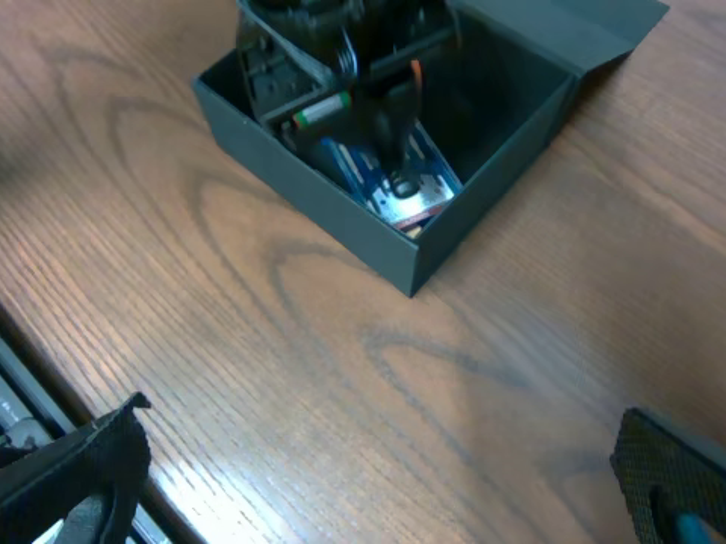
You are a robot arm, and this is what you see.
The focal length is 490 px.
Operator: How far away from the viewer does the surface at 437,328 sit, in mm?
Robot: 338 millimetres.
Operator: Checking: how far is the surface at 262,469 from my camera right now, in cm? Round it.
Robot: 30 centimetres.
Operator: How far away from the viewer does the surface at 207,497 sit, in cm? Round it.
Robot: 30 centimetres.
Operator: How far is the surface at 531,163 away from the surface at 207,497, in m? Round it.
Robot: 0.34 metres.
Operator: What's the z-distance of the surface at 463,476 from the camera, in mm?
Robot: 298 millimetres.
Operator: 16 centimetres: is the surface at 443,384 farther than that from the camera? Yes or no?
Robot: Yes.
